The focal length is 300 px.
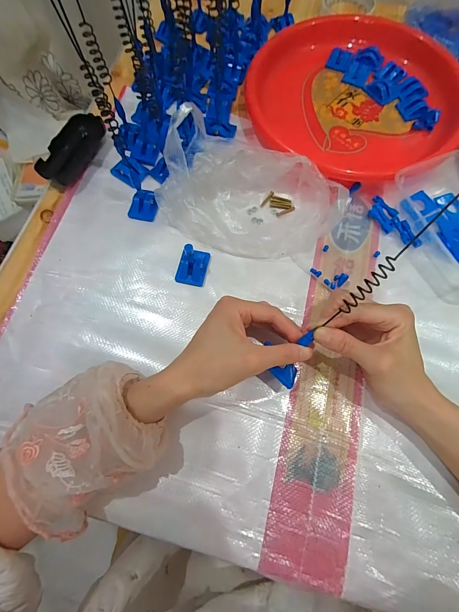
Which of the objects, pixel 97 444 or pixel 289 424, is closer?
pixel 97 444

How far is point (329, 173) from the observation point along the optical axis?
39.8 centimetres

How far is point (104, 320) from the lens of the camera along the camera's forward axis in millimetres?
341

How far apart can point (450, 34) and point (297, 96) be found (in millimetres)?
255

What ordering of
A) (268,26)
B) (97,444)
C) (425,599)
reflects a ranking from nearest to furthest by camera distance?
(97,444)
(425,599)
(268,26)

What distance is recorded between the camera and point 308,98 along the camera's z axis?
17.45 inches

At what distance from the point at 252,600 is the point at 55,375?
0.991ft

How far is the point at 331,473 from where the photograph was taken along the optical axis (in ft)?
0.936

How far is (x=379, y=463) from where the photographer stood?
28.9 cm

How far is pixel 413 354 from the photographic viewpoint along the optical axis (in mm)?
261

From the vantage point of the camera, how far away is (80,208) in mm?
390

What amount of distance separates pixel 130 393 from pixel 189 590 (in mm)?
272

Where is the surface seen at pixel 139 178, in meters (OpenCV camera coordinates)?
(-0.122, -0.174, 0.402)

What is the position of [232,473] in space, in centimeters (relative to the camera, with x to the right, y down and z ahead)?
(0.3, 16.2, 28.7)

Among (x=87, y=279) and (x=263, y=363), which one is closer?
(x=263, y=363)

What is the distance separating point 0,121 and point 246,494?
1.227 metres

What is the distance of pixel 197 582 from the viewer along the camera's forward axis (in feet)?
1.169

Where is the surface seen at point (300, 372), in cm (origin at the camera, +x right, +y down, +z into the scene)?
(7.7, 7.1, 31.9)

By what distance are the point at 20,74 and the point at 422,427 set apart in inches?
47.21

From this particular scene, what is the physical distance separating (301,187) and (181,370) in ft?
0.908

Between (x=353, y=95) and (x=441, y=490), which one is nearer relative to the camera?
(x=441, y=490)

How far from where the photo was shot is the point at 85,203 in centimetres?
39.4

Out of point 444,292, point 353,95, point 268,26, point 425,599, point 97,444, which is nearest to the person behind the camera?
point 97,444
